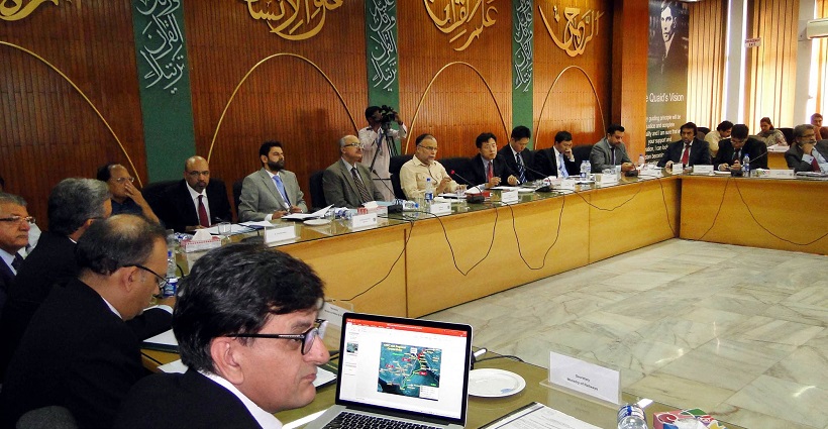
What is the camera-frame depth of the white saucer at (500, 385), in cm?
160.3
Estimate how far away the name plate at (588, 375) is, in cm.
150.8
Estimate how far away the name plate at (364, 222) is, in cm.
368.8
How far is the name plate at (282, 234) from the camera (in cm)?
327.9
